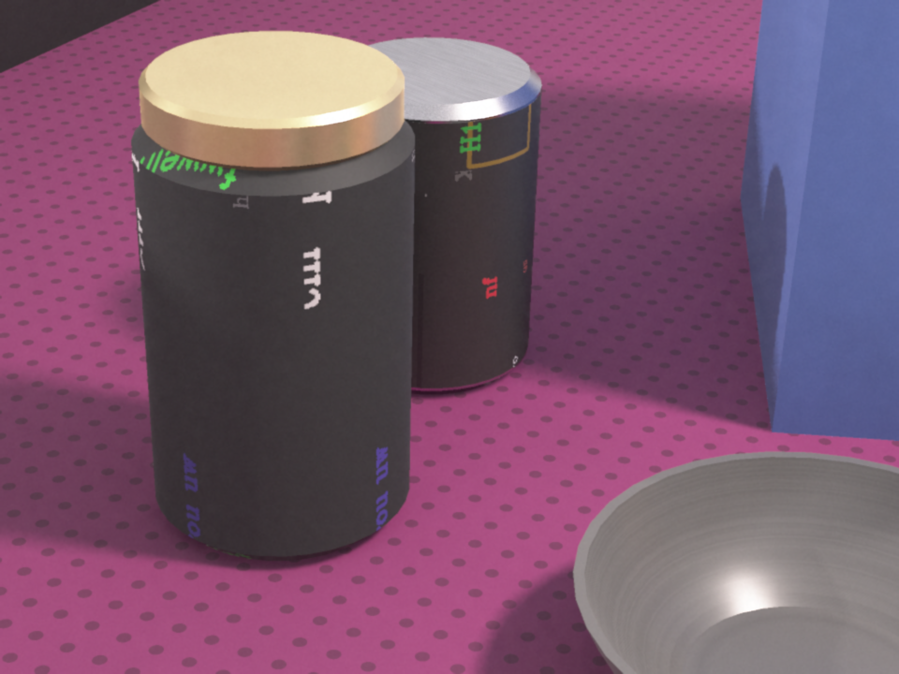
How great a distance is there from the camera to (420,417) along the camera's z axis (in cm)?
60.8

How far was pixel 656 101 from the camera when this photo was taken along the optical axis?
88.1cm

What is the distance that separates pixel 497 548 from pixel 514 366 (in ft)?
0.347

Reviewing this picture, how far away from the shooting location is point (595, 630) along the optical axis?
17.55 inches

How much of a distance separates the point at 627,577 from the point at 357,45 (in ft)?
0.570

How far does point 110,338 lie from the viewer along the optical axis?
0.652m

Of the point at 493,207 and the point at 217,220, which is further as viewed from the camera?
the point at 493,207

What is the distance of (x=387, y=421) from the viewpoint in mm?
522

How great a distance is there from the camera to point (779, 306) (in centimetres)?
60.6

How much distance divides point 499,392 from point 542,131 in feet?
0.821

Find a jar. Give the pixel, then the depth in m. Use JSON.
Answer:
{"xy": [276, 289], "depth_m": 0.481}

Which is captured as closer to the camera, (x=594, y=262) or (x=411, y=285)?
(x=411, y=285)

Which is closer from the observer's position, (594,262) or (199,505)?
(199,505)

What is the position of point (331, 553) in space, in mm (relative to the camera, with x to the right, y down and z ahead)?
(-36, 67, 536)

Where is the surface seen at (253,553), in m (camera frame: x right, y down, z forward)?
(-0.059, 0.065, 0.524)

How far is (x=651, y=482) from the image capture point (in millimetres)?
506

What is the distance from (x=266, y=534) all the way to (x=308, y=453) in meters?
0.031

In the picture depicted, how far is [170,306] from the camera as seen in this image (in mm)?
495
